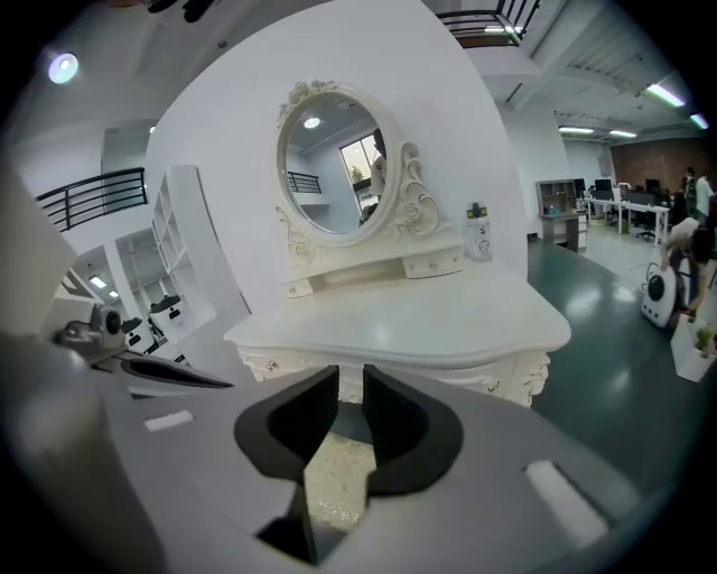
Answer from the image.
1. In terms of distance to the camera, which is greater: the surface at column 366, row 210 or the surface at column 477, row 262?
The surface at column 366, row 210.
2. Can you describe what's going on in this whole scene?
A wide fisheye view looks past a gripper towards a cream vanity with an oval mirror and carved decoration, set against a white wall. On the right, a person bends over a white and black object near a potted plant, with office desks, monitors and other people further back. On the left there are white shelves and a black railing on an upper level.
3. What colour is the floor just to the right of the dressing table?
Dark green
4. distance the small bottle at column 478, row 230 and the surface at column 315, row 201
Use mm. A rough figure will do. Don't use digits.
Six hundred twenty-four millimetres.
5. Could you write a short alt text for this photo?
A black-fingered gripper faces an ornate dressing table in a bright, open indoor space.
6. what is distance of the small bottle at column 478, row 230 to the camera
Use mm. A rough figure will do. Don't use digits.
Four hundred twenty millimetres.
